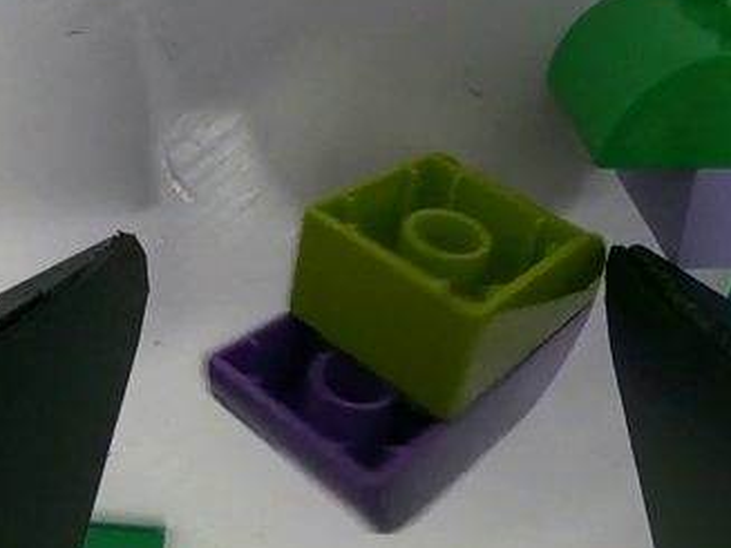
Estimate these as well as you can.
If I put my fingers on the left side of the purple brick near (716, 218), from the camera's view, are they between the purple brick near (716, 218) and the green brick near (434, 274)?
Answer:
yes
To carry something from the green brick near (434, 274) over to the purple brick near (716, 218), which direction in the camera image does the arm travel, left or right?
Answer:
right
